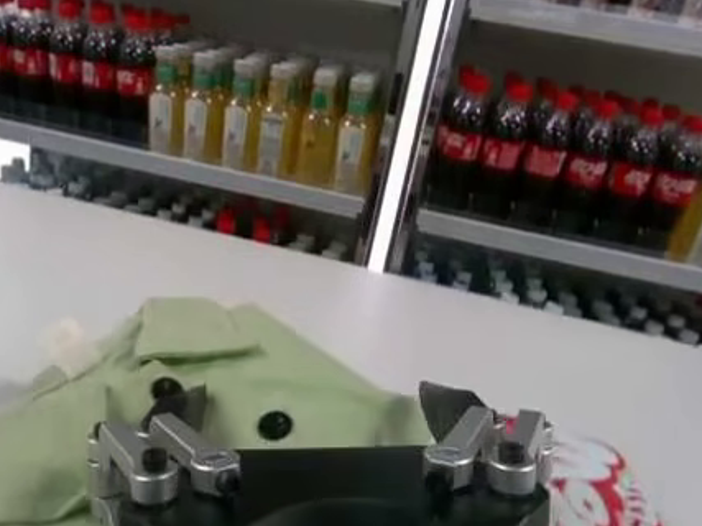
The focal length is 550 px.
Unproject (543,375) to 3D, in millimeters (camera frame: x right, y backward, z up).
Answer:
(127, -372, -75)

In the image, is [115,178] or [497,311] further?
[115,178]

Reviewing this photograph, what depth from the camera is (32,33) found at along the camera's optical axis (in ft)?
3.22

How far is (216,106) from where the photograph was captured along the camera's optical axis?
0.99m

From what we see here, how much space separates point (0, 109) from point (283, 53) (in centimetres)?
61.7

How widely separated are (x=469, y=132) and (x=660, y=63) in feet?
1.74

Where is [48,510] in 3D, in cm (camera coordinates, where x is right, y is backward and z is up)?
(-11.3, -19.0, -9.3)

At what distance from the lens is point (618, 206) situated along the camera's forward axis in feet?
3.17

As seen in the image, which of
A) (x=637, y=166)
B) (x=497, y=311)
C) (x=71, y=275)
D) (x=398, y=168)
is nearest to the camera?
(x=71, y=275)

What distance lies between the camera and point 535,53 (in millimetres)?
1199

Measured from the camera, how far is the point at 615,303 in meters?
1.18

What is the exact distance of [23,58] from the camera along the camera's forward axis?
0.99m

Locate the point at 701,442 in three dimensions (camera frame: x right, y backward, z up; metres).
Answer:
(0.207, -0.337, -0.107)

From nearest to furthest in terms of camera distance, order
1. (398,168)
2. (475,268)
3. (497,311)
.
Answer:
(497,311), (398,168), (475,268)

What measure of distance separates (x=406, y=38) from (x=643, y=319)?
728 millimetres

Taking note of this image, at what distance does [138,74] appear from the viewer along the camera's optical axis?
0.98 meters

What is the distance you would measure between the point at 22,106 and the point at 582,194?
1.06 meters

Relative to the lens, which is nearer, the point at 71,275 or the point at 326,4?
the point at 71,275

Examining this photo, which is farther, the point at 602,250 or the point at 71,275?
the point at 602,250

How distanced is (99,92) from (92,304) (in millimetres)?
816

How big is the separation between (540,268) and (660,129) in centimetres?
37.4

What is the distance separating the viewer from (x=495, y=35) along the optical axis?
3.894 feet

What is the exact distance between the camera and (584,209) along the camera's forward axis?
97.7 cm
